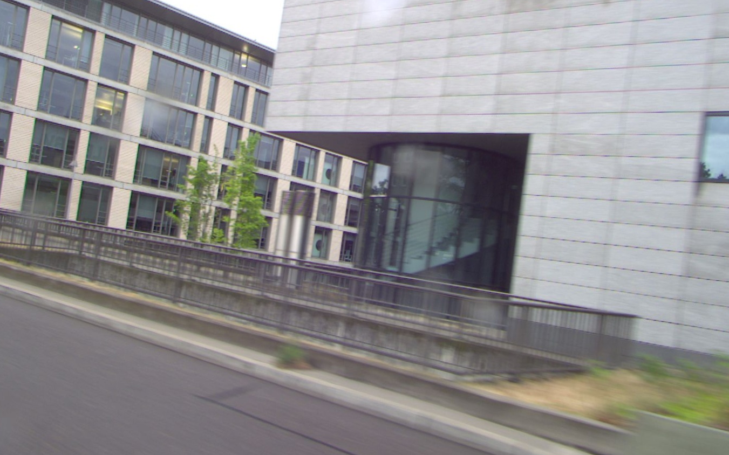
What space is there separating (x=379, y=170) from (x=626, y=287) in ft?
26.4

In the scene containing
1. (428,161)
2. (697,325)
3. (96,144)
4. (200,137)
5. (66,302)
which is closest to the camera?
(66,302)

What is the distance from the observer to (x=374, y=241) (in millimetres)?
17149

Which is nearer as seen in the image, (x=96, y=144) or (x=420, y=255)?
(x=420, y=255)

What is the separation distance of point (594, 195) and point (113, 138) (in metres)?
36.9

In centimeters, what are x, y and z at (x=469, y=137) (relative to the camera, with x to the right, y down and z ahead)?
(290, -242, 1532)

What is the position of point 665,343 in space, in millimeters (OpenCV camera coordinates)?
(6552, 2458, 12322)

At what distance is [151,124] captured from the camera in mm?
42499

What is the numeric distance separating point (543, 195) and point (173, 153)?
119 ft

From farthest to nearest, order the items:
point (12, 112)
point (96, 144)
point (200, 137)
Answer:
point (200, 137)
point (96, 144)
point (12, 112)

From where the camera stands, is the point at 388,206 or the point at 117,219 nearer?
the point at 388,206

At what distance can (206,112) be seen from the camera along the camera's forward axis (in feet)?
147

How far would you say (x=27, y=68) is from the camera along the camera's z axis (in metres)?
35.5

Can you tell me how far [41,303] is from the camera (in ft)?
23.7

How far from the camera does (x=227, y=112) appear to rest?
4627 cm

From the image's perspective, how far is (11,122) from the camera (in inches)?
1380

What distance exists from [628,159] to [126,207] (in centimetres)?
3718

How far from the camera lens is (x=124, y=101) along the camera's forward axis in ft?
133

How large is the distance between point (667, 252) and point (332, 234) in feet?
144

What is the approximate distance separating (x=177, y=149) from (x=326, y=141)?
29021 mm

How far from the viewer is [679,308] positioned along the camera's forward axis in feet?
40.3

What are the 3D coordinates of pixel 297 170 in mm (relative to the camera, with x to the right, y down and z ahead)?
(-6699, -5475, 52265)

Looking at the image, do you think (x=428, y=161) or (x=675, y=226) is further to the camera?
(x=428, y=161)
